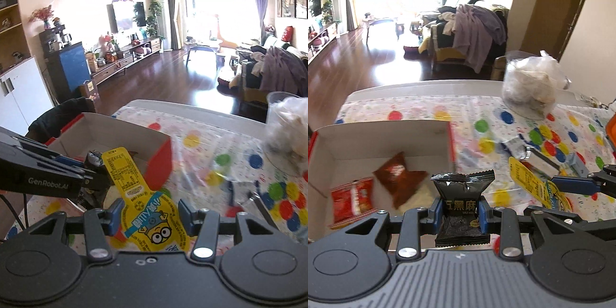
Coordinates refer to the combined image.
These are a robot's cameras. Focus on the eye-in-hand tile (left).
Checking: how far is the yellow packet located at 148,208 from my camera right now? Use cm. 13.7
For this photo, is the spot at 154,80 or the spot at 65,74 closer to the camera? spot at 65,74
does the spot at 7,185 sit closer to the lens than the spot at 98,15 does
Reply YES or NO. YES
Give an estimate of the distance between the spot at 65,74 and the yellow packet located at 148,208. Use cm. 228.3
Tell me by how much the spot at 157,41 is farther from the camera than the spot at 143,131. Use cm. 327.3
Find the depth of the spot at 293,209. Use cm. 30.1
